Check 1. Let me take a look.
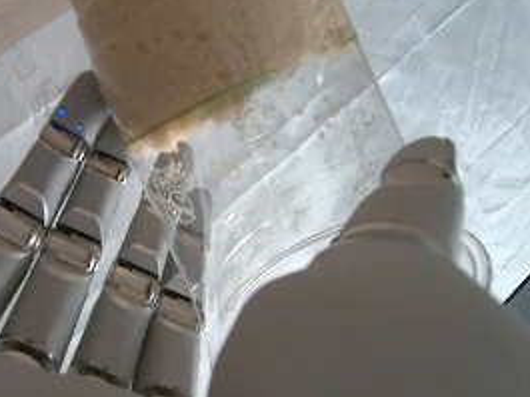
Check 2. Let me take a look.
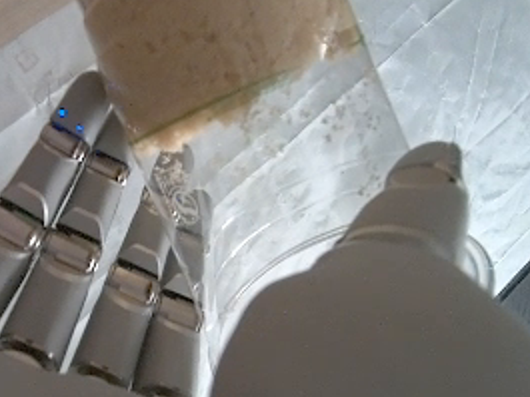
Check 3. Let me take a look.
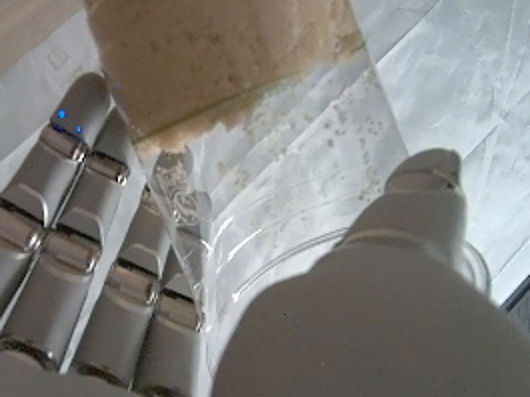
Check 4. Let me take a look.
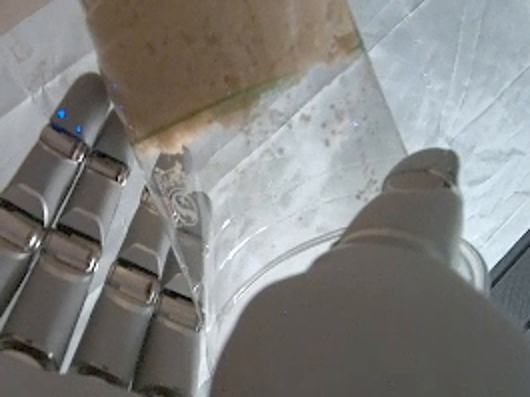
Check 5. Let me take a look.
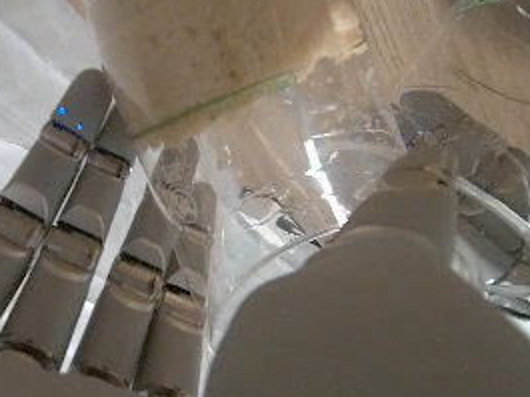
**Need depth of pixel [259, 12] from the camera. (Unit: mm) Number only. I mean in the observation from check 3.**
99

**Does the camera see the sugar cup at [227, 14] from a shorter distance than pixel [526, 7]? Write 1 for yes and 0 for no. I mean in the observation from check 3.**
1

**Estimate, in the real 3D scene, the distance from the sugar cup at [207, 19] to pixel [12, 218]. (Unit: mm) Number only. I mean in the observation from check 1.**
60

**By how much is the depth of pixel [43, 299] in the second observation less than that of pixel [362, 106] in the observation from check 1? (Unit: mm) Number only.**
24

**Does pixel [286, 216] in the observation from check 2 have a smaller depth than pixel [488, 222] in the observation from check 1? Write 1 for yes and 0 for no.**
1

